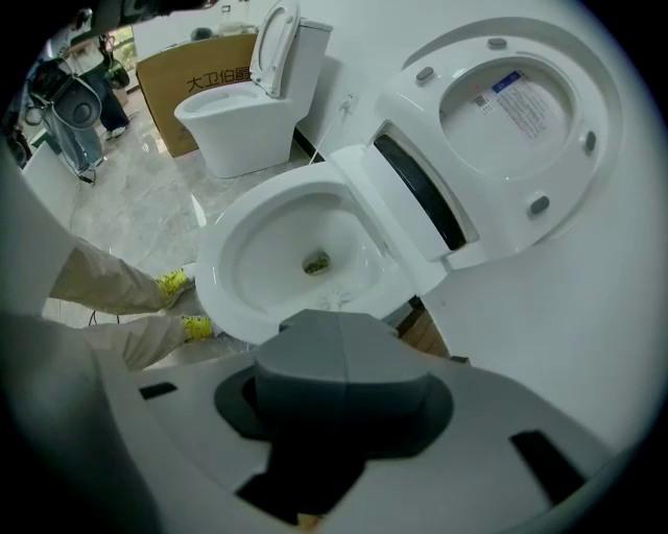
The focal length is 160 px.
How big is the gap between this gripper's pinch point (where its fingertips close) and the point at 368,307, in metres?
0.22

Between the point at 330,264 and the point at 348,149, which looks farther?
the point at 330,264

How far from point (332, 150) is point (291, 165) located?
27.0cm

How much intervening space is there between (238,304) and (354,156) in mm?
412

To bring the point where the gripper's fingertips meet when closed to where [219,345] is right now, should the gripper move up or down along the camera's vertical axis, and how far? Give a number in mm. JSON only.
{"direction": "down", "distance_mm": 256}

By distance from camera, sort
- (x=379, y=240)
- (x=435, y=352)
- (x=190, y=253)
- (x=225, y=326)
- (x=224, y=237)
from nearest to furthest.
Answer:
(x=225, y=326) < (x=224, y=237) < (x=379, y=240) < (x=190, y=253) < (x=435, y=352)

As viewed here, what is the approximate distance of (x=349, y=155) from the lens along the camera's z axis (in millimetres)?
350

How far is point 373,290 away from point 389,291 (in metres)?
0.04

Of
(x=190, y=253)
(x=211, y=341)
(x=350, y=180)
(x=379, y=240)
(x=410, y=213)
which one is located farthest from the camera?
(x=190, y=253)

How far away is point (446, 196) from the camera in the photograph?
0.844ft

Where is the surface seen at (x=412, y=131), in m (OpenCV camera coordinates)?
(0.150, -0.251, 0.227)

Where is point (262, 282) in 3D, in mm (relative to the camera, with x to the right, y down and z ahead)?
(-190, 48, 399)

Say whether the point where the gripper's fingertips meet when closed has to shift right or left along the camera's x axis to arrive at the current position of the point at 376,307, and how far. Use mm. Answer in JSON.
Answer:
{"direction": "right", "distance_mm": 94}

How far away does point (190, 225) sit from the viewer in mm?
580

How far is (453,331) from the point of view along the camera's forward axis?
2.046 feet

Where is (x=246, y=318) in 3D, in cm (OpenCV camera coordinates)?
(-14.0, 8.8, 22.8)

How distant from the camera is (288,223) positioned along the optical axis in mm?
418

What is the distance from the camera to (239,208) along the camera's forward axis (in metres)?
0.27

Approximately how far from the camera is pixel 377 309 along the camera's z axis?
30.9cm

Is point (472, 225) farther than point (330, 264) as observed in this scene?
No

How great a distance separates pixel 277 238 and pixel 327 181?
19.7 cm

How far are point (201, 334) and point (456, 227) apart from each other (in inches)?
30.79

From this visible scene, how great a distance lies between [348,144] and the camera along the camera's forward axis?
621 mm

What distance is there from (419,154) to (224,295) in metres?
0.44

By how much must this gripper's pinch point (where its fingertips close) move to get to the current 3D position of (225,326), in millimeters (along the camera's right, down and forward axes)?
(-164, 47, 106)

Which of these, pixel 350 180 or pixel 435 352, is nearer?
pixel 350 180

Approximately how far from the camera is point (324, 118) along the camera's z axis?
0.63 meters
